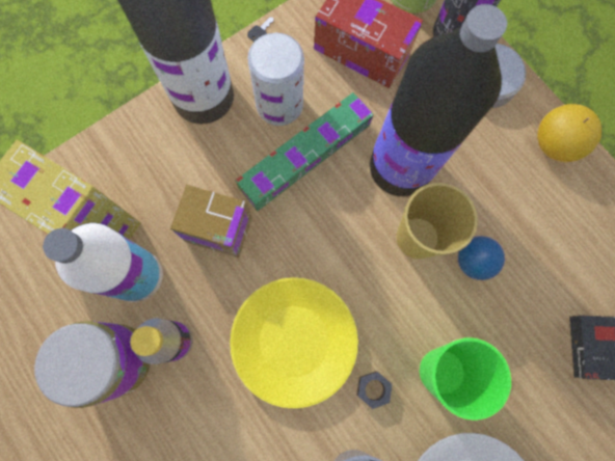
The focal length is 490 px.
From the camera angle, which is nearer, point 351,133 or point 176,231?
point 176,231

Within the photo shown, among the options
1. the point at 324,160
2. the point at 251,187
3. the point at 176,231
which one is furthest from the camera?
the point at 324,160

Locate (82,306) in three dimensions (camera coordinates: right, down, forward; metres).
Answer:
(-0.288, 0.098, 0.623)

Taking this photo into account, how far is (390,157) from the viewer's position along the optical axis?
1.868ft

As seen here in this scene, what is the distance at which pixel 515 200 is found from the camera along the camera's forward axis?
667mm

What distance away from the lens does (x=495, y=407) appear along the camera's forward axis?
0.508 metres

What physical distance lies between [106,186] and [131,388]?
0.269 metres

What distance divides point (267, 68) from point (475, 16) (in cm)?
26.3

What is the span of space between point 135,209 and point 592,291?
0.614 metres

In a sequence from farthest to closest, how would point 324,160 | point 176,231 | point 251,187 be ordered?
point 324,160
point 251,187
point 176,231

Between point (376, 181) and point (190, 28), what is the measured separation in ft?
0.989

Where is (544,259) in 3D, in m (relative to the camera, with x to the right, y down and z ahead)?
(0.315, 0.038, 0.650)

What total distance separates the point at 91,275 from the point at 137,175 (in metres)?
0.229

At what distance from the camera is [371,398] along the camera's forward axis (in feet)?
1.988

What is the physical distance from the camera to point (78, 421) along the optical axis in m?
0.593

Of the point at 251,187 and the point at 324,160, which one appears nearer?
the point at 251,187

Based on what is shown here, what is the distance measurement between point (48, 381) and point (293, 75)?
16.58 inches

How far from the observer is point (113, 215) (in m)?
0.568

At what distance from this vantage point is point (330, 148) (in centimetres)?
64.8

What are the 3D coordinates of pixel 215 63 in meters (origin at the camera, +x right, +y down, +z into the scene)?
(-0.107, -0.195, 0.573)

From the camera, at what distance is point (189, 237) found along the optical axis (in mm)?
587

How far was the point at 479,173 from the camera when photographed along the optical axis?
675mm
